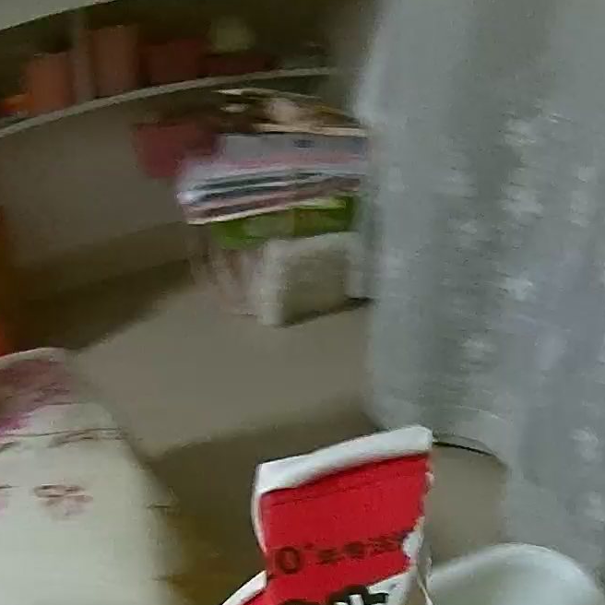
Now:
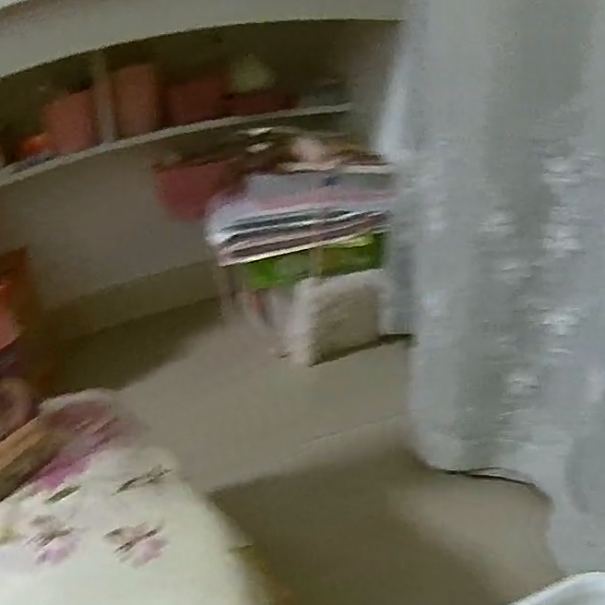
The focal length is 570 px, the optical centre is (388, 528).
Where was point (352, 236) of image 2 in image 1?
[325, 198]
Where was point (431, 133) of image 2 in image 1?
[394, 92]
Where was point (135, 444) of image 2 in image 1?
[74, 402]
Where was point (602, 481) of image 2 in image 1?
[554, 452]
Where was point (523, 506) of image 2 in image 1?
[478, 475]
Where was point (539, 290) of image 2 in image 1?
[500, 255]
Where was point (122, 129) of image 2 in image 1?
[99, 89]
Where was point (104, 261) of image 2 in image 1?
[79, 220]
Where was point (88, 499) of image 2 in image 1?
[22, 455]
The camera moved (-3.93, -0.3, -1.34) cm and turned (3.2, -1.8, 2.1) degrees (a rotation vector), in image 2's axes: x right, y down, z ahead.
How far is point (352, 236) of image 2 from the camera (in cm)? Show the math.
In image 1: (325, 198)
Lens distortion: too large to triangulate
Depth ~ 87.8 cm
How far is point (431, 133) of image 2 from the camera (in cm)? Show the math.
In image 1: (394, 92)
Lens distortion: too large to triangulate
Depth ~ 49.0 cm
